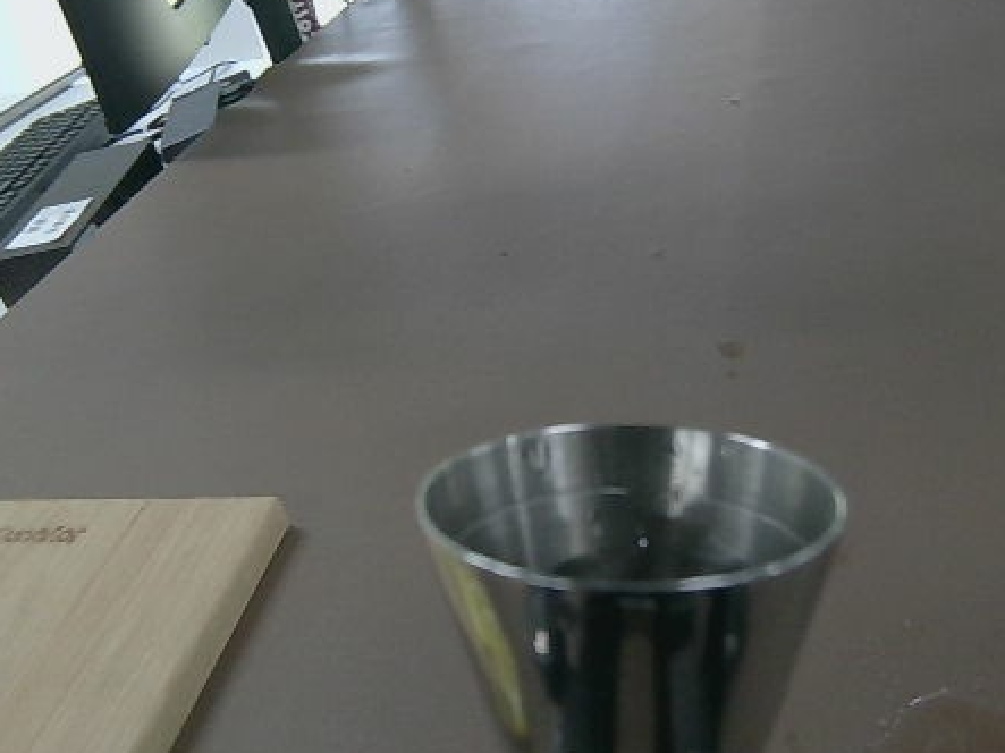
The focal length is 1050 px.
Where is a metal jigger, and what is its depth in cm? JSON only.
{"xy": [547, 525], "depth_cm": 14.6}
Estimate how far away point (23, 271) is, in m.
0.89
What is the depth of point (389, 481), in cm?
46.8
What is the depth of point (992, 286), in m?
0.50
